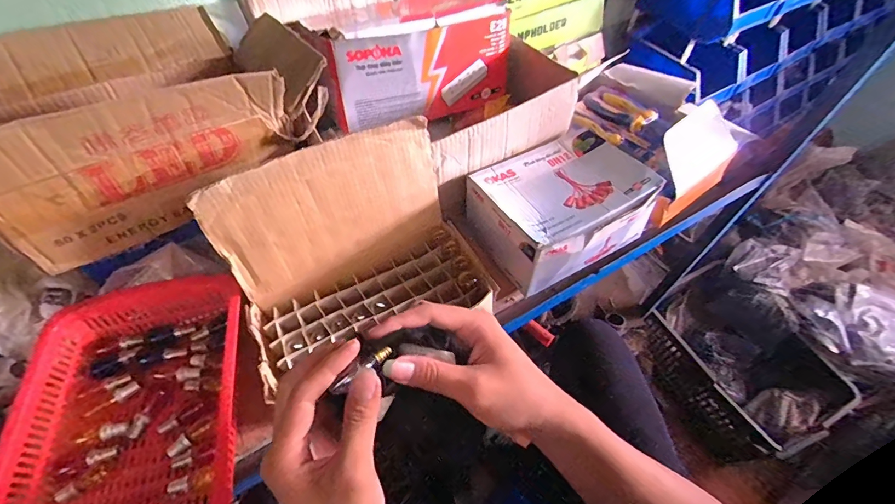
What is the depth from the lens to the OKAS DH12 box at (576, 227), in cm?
53.8
